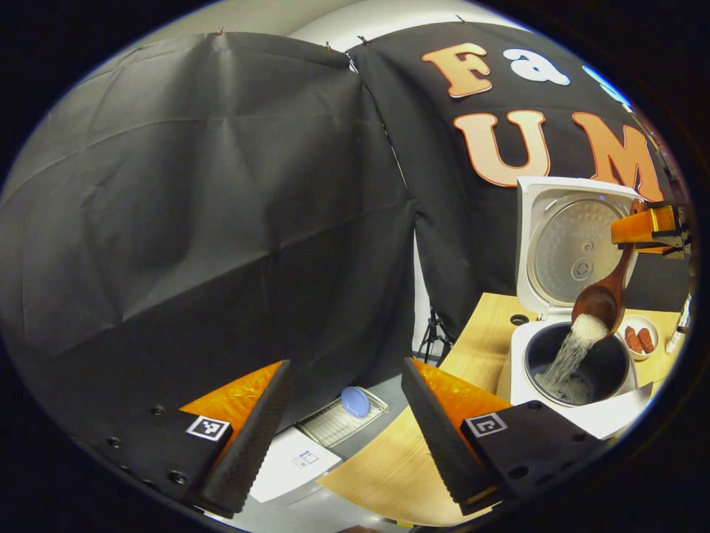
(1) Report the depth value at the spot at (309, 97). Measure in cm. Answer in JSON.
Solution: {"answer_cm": 59.5}
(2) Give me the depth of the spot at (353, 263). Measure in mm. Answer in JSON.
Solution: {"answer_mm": 768}
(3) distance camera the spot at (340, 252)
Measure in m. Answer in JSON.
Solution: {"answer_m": 0.711}
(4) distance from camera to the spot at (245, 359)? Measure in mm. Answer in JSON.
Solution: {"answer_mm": 506}
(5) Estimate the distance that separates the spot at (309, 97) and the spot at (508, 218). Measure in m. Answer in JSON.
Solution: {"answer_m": 0.834}
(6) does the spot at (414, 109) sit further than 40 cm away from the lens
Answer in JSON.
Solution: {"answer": true}
